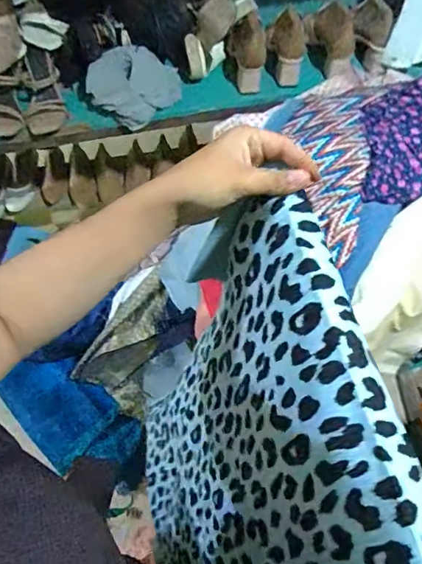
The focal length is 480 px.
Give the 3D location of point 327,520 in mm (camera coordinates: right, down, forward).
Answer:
(73, 153, 300)

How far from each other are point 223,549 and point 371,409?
22.8 cm

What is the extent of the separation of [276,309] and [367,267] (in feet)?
1.801

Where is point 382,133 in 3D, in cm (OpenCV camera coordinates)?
(29.5, -25.3, 89.3)

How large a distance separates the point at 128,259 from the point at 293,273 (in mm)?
144

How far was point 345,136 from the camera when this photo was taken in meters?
0.914

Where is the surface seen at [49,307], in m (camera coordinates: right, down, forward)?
(-0.143, 0.024, 0.415)

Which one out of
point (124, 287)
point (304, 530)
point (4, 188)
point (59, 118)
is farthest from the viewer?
point (4, 188)

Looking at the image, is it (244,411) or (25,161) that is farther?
(25,161)

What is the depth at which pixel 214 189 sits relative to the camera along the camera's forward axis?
0.384 meters

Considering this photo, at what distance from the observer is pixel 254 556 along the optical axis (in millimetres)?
385

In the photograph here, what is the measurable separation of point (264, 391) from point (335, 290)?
0.097m

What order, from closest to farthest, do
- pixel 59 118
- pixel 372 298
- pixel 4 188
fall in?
pixel 372 298, pixel 59 118, pixel 4 188

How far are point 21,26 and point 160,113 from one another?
342 millimetres

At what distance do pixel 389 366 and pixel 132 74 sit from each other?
2.685 ft

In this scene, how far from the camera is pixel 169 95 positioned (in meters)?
1.104

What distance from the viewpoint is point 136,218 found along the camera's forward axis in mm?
394

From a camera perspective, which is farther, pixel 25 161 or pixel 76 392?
pixel 25 161

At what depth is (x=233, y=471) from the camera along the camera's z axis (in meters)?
0.423

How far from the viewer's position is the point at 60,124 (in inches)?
41.45

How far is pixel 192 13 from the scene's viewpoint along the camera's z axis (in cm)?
115.7

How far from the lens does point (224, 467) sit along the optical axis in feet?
1.441

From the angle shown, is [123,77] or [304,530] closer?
[304,530]
